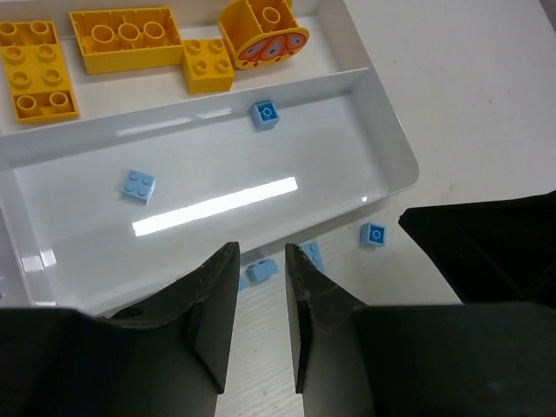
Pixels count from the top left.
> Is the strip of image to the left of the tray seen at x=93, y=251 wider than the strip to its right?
no
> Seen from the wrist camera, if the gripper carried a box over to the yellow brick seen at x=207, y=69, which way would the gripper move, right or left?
left
